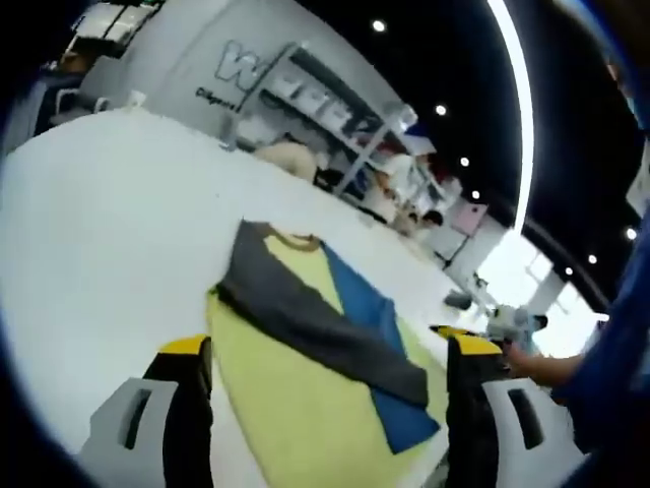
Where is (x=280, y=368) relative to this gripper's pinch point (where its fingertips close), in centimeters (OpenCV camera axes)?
(-4.5, 6.9, 5.6)

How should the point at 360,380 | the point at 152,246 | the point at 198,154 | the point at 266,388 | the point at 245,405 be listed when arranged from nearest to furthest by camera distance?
the point at 245,405 → the point at 266,388 → the point at 152,246 → the point at 360,380 → the point at 198,154

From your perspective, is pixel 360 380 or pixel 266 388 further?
pixel 360 380

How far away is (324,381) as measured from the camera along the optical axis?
199 mm

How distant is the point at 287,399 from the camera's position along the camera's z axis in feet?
0.50

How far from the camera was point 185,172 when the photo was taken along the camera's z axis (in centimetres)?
37.9

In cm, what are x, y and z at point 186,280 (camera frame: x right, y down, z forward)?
(-15.1, 3.7, 18.8)

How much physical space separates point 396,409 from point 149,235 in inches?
14.74

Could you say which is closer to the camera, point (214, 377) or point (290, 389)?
point (214, 377)

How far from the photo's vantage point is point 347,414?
172mm

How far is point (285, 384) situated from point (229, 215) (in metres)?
0.32

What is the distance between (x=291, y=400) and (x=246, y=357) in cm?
5.7

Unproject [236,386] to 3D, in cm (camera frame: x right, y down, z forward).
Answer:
(-7.5, 11.3, 13.3)

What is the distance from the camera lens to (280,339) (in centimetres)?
21.4

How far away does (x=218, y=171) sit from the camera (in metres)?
0.55

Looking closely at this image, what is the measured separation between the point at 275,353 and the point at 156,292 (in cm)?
13.1

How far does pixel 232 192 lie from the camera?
48.3 cm

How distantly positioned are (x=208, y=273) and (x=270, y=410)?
0.16m

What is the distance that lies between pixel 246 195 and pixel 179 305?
1.402 ft

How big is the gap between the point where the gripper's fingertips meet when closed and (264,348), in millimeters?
103

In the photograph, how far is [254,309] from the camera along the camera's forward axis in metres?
0.22

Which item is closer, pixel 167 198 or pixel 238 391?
pixel 238 391

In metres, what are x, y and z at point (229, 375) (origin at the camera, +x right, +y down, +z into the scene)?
(-0.082, 0.106, 0.138)

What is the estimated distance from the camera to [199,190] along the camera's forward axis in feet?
1.21

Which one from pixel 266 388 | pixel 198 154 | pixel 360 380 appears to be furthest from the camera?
pixel 198 154

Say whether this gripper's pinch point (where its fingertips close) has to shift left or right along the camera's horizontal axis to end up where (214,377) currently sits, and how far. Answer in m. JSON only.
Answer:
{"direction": "left", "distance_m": 0.088}

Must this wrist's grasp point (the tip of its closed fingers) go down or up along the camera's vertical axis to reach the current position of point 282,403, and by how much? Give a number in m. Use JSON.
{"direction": "down", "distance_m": 0.085}
